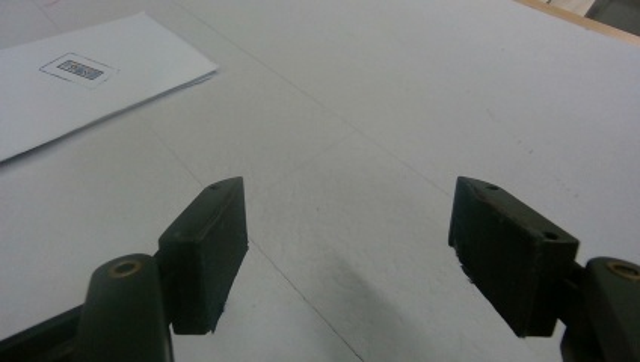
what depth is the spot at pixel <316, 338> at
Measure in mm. About 123 millimetres.
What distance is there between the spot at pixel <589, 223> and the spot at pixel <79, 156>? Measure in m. About 0.266 metres apart.
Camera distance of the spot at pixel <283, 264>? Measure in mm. It's 140 millimetres away.
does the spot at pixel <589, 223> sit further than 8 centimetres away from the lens yes
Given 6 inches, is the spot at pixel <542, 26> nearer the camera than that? no
